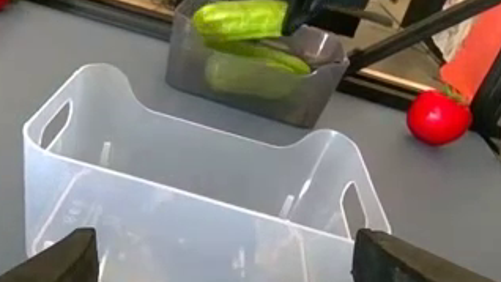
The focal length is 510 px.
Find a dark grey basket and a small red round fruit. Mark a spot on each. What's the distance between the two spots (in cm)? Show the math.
Dark grey basket: pixel (274, 93), depth ≈ 55.5 cm
Small red round fruit: pixel (438, 117), depth ≈ 59.9 cm
Difference across the image ≈ 20.3 cm
Depth difference = 59.9 - 55.5 = 4.4 cm
Distance = √(difference across the image² + depth difference²) = √(20.3² + 4.4²) = 20.8 cm
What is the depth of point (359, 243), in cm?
10.4
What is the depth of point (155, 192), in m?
0.251
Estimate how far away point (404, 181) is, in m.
0.518
